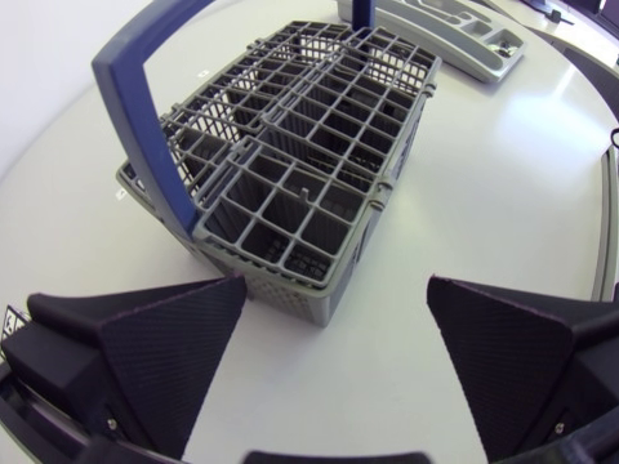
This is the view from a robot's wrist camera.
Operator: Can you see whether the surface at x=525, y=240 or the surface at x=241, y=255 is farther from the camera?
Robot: The more distant is the surface at x=525, y=240.
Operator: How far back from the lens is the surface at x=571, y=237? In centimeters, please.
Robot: Roughly 23.6 cm.
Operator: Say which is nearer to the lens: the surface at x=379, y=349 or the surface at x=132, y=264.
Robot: That's the surface at x=379, y=349.
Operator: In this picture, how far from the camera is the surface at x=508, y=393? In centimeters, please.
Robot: Maybe 5.2 cm.
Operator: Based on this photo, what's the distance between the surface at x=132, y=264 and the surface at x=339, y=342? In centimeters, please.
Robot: 21.0 cm
